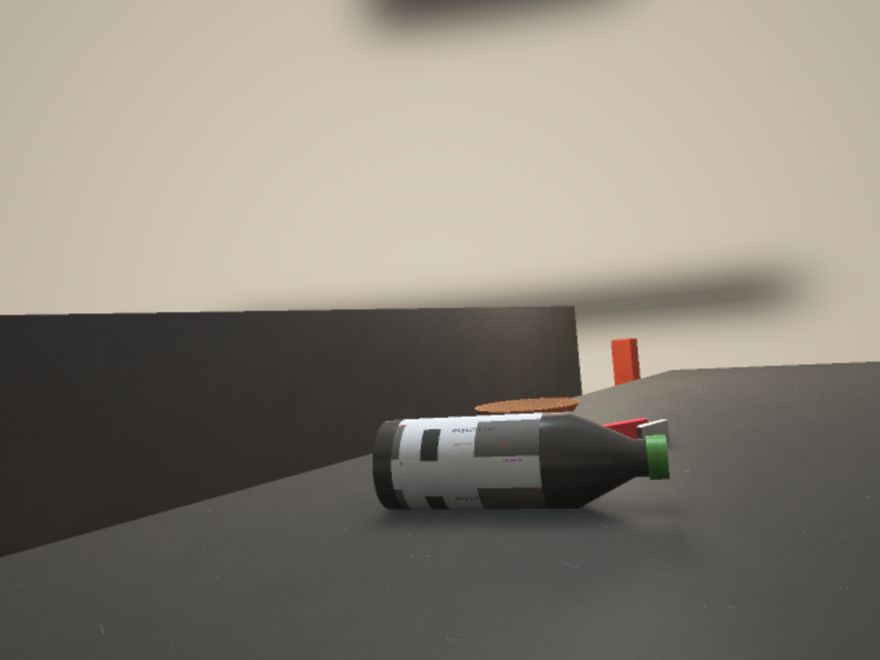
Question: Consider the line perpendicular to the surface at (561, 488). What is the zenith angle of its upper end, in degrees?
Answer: 66 degrees

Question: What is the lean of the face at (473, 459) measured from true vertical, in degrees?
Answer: 14 degrees

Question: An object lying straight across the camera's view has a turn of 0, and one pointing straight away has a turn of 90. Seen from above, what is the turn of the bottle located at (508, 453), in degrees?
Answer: 17 degrees

